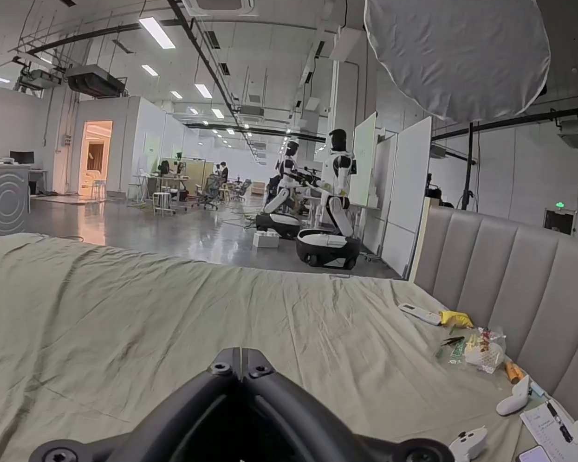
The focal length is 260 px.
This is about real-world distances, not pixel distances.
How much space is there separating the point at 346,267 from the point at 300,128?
5623 millimetres

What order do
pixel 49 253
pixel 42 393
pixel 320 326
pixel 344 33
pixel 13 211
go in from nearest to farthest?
pixel 42 393 → pixel 320 326 → pixel 49 253 → pixel 13 211 → pixel 344 33

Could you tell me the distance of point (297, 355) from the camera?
504 mm

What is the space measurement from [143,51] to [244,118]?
11.882ft

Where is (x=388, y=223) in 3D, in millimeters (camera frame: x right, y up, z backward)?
(1356, 108, -3461)

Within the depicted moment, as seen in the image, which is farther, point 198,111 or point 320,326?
point 198,111

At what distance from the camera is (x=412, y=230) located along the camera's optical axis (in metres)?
2.688

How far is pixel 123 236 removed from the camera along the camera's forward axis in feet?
10.326

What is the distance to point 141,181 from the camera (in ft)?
20.293

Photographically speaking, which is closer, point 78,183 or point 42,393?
point 42,393

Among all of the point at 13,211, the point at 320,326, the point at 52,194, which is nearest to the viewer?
the point at 320,326

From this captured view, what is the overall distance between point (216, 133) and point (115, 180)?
3.143 m

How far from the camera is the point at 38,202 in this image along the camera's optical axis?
168.84 inches

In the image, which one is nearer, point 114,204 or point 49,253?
point 49,253

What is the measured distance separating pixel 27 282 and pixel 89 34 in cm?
603.1

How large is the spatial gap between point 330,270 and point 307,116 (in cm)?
588.4

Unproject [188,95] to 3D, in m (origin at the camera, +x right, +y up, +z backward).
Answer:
(-2.896, 4.168, -6.900)

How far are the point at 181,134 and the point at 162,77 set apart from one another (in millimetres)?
1925

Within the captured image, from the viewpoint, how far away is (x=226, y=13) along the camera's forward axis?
2840mm

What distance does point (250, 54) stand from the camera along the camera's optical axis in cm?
625.8

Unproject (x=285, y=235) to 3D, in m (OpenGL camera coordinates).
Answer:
(-0.048, -0.067, -4.047)

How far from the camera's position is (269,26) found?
18.051 feet

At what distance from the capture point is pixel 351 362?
1.649 feet
